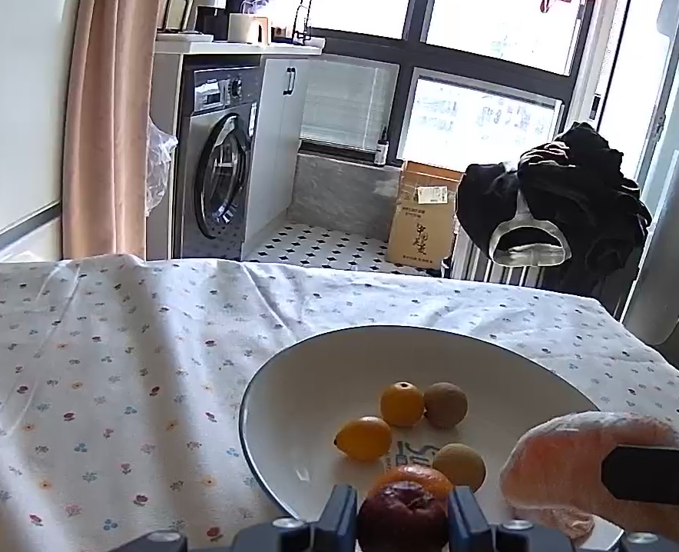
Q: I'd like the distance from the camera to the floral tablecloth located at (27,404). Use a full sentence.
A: From the lens, the floral tablecloth located at (27,404) is about 30.1 centimetres away.
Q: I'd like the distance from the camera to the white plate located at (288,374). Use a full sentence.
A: From the lens, the white plate located at (288,374) is about 31.1 centimetres away.
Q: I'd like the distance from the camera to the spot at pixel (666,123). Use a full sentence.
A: From the lens, the spot at pixel (666,123) is about 138.2 centimetres away.
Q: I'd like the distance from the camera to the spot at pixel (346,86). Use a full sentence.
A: From the lens, the spot at pixel (346,86) is about 281.3 centimetres away.
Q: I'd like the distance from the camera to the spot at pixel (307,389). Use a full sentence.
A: From the lens, the spot at pixel (307,389) is about 31.5 centimetres away.
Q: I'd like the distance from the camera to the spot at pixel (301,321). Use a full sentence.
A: From the lens, the spot at pixel (301,321) is about 43.6 centimetres away.
